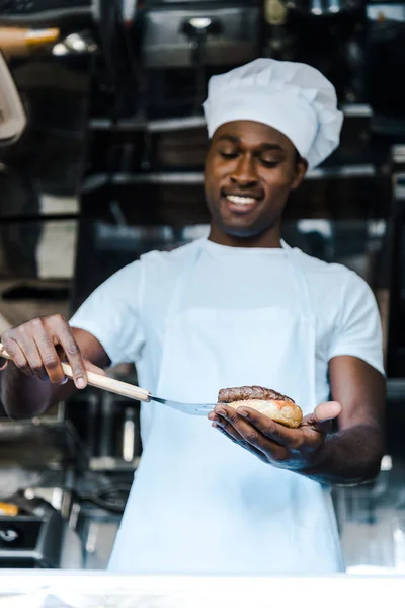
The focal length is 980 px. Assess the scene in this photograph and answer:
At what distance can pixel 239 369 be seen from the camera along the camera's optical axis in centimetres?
169

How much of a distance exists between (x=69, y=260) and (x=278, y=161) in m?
0.85

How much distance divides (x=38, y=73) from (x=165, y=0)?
32cm

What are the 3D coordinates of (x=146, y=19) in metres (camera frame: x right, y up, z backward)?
(-0.12, 0.63, -2.16)

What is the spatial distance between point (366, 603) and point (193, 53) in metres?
1.49

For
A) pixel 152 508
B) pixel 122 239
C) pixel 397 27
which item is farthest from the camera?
pixel 122 239

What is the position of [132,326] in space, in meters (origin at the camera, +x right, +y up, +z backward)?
(-0.13, -0.04, -1.78)

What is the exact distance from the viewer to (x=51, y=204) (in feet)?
8.25

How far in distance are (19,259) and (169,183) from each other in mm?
463

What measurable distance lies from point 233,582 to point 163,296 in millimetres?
834

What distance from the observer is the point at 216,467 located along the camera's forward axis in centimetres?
162

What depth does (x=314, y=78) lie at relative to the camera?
6.40 feet

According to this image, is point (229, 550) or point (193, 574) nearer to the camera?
point (193, 574)

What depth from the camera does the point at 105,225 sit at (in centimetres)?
256

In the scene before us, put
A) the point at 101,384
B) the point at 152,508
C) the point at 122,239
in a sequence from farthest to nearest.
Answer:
1. the point at 122,239
2. the point at 152,508
3. the point at 101,384

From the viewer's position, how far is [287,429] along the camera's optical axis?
1.34 metres

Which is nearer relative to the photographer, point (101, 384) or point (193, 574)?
point (193, 574)

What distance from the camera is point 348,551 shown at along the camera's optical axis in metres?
2.46

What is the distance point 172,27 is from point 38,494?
1.26 m

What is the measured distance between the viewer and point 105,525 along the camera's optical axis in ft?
8.35

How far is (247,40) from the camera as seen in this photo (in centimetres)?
215

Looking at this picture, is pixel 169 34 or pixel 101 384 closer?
pixel 101 384

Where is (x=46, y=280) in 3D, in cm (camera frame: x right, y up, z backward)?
(-41, 6, -254)
